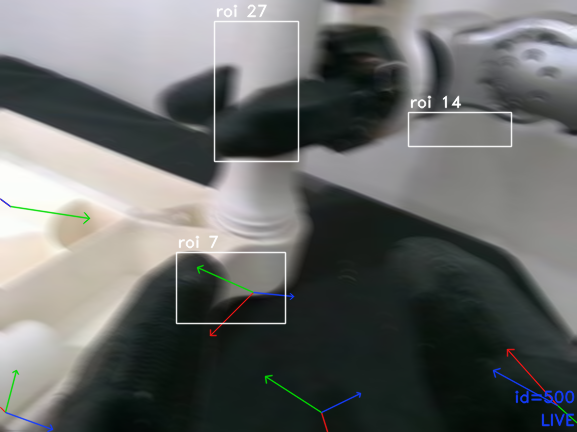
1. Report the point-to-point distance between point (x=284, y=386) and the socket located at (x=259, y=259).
0.063 m
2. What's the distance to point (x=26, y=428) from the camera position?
0.125 m
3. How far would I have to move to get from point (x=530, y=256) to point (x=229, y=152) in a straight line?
0.312 m
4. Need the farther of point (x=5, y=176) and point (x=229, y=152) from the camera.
Point (x=5, y=176)
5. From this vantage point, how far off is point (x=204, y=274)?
0.092 m
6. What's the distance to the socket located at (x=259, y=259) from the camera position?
0.226 m
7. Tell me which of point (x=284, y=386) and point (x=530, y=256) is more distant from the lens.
Point (x=530, y=256)
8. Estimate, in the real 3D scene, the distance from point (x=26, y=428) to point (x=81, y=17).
0.481 m
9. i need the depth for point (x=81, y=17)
0.479 m
